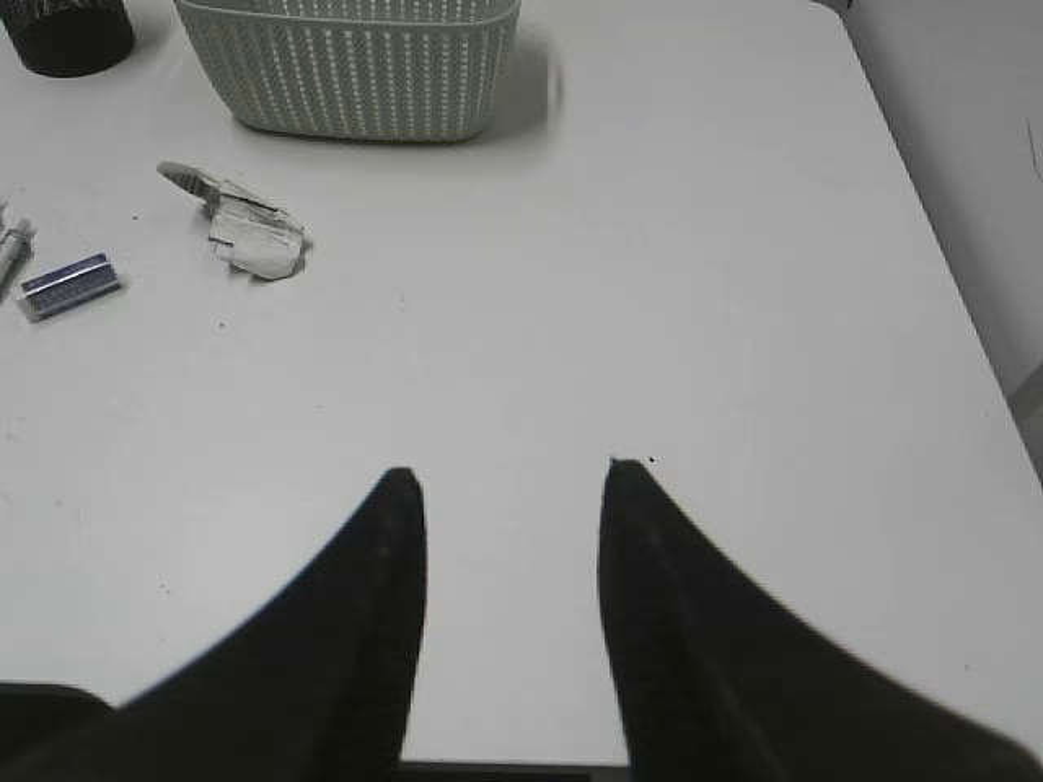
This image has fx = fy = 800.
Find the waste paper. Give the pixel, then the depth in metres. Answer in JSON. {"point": [245, 225], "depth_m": 0.454}
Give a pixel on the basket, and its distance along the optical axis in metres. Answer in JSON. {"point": [351, 65], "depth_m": 0.457}
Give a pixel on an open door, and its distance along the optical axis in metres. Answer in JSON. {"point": null, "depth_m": null}
